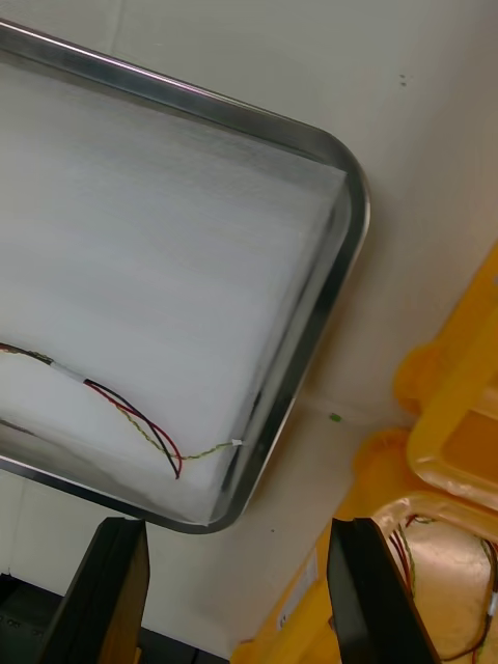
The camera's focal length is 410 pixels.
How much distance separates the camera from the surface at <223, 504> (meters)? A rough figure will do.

0.27

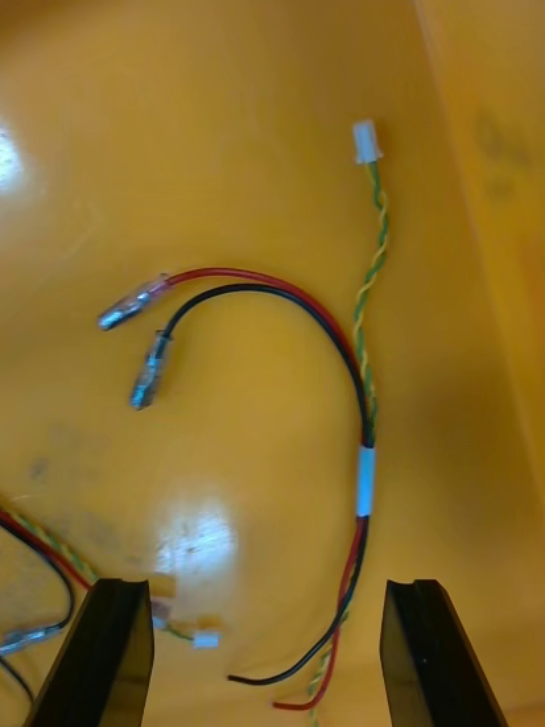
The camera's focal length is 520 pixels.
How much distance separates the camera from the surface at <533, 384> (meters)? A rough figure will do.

0.14

